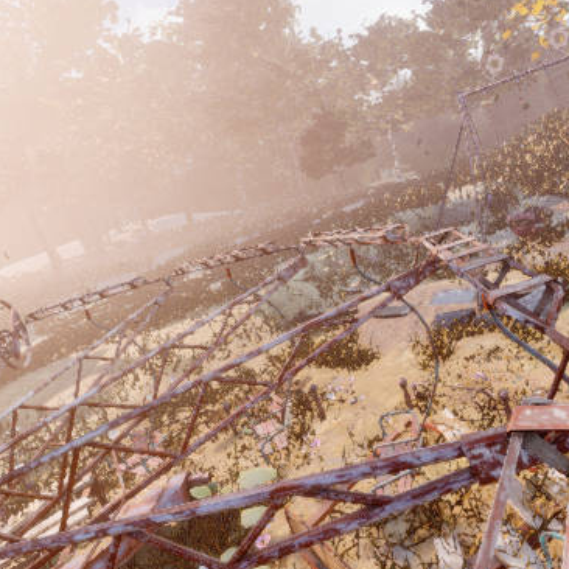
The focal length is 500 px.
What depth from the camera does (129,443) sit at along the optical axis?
13.1 metres

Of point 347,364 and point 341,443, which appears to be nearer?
point 341,443

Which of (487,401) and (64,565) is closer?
(64,565)

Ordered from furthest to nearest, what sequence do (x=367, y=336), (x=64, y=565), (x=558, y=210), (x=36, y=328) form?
(x=36, y=328), (x=558, y=210), (x=367, y=336), (x=64, y=565)

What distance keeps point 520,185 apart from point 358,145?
67.7 ft

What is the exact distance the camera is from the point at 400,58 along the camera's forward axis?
57.3 metres

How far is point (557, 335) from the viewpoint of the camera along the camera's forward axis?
5.48 ft

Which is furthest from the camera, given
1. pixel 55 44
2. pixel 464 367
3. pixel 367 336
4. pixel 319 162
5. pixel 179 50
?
pixel 179 50

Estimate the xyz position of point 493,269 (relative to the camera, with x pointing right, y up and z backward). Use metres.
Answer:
(7.20, 0.54, -16.26)

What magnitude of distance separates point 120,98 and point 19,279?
29627mm

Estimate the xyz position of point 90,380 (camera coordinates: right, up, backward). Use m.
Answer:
(-6.59, -3.22, -18.71)

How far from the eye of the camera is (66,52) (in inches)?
2473

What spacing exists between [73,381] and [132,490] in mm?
16559

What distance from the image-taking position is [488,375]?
364 inches

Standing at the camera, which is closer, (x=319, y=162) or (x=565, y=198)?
(x=565, y=198)

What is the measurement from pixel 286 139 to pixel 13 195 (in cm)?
2986

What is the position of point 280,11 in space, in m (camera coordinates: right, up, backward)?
(-0.26, 30.69, -53.78)

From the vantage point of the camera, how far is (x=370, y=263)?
863 inches

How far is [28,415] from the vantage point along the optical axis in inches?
669

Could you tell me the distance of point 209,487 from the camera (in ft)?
20.2

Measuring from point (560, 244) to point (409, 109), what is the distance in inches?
1791

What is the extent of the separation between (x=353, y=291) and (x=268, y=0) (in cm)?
4740

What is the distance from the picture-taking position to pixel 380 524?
6.35 metres
